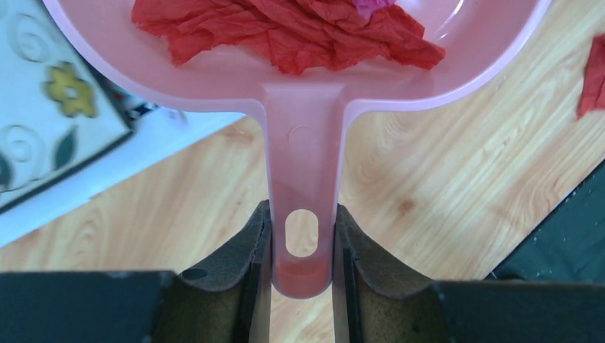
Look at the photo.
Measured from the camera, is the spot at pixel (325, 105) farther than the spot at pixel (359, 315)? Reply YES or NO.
YES

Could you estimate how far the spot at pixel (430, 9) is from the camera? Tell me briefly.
I'd estimate 11.8 cm.

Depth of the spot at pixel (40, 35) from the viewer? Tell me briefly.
I'd estimate 26.4 cm.

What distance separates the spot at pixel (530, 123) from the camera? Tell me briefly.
It's 27.3 cm away.

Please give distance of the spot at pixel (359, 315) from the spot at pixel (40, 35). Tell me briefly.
~32.4 cm

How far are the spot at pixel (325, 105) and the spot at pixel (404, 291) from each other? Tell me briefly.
6.3 cm

